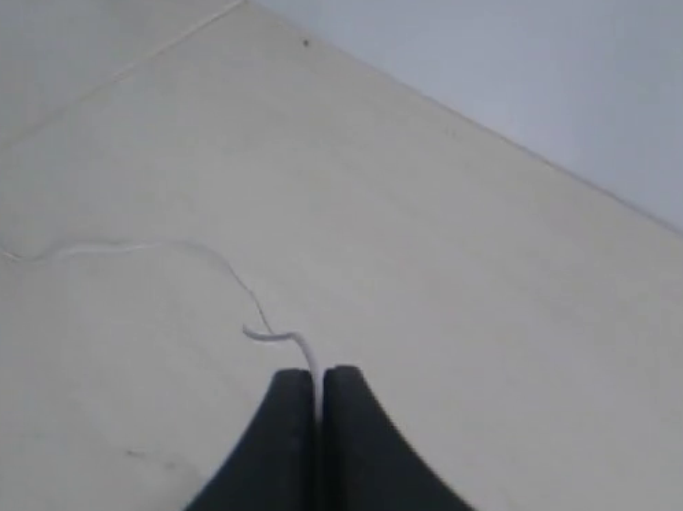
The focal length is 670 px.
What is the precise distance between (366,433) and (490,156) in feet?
1.55

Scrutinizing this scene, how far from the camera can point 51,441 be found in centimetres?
43.7

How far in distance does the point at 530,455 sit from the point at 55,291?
35.6 centimetres

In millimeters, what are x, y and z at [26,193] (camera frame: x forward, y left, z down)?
(583, 277, -54)

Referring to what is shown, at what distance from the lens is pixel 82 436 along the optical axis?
1.436 ft

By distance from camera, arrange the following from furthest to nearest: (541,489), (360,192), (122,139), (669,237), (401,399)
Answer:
(122,139), (360,192), (669,237), (401,399), (541,489)

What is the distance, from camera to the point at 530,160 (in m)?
0.53

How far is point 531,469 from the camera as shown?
394 mm

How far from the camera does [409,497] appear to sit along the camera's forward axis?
0.08 meters

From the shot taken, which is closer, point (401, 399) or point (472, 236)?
point (401, 399)

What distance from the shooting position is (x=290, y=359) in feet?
1.49

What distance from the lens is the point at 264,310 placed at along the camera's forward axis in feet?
1.57

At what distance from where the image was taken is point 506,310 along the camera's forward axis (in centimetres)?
45.7

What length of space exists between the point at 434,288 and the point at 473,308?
0.101 ft

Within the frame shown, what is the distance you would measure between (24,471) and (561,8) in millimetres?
439

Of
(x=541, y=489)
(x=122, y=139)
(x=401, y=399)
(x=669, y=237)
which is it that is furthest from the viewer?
(x=122, y=139)

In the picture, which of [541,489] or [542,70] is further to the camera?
[542,70]

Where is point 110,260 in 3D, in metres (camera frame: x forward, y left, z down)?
(0.525, 0.182, 0.004)

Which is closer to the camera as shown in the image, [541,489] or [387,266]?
[541,489]

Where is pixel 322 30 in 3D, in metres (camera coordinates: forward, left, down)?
(0.632, 0.017, -0.212)

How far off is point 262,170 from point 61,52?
1.031ft

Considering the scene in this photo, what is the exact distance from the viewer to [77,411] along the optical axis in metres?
0.45

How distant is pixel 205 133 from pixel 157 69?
0.12 metres
